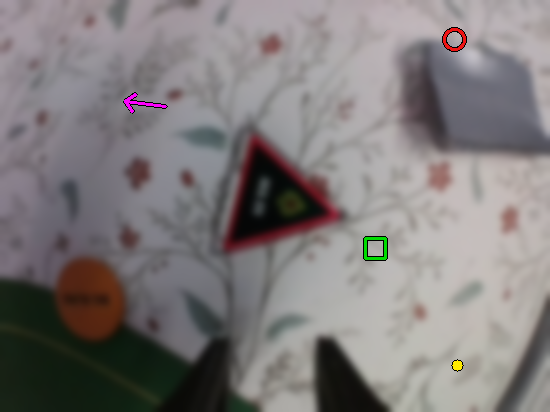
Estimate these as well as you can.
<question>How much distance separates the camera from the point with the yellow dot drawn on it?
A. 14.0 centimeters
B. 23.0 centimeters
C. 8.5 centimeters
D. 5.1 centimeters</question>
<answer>A</answer>
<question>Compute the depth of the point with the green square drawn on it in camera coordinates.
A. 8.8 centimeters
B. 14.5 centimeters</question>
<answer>B</answer>
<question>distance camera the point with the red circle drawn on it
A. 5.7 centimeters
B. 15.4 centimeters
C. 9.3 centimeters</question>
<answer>B</answer>
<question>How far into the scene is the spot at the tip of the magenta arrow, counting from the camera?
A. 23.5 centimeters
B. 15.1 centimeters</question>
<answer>B</answer>
